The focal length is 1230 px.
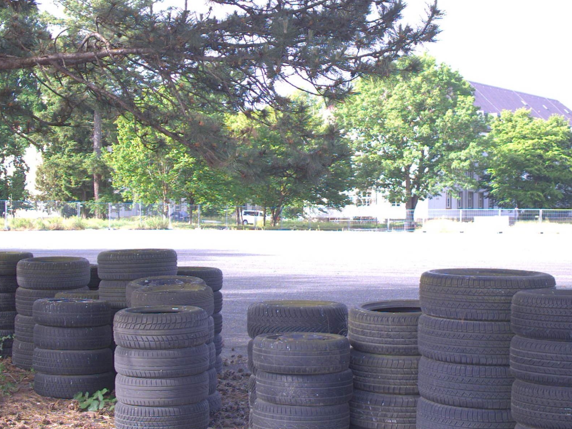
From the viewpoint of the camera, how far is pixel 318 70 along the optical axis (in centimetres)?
953

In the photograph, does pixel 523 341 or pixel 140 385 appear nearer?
pixel 523 341

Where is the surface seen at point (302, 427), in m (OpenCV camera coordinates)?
(0.10, 1.19, 6.95)

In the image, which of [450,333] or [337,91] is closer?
[450,333]

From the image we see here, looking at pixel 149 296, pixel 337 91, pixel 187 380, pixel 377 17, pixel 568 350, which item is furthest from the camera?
pixel 377 17

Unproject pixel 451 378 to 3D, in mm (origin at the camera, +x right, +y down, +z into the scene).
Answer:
(883, 868, 6577)

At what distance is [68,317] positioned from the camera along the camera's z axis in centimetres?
927

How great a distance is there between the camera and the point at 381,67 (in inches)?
404

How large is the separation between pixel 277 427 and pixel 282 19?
172 inches

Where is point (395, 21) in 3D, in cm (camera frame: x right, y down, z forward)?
(101, -177, 1139)

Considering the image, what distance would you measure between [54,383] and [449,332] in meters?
3.90

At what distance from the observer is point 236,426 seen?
8.54 meters

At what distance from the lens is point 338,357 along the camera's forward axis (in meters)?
6.95

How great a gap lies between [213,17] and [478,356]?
5.42 meters

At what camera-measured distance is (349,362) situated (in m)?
7.08

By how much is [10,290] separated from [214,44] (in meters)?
2.99

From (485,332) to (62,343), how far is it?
4007 mm

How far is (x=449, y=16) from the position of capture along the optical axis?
393 inches

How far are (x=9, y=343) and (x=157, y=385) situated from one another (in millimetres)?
3755

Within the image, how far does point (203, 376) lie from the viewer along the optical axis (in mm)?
8004

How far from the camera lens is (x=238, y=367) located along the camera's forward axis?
37.6 feet

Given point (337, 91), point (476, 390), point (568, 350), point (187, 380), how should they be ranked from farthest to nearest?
point (337, 91)
point (187, 380)
point (476, 390)
point (568, 350)

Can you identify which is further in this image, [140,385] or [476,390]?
[140,385]
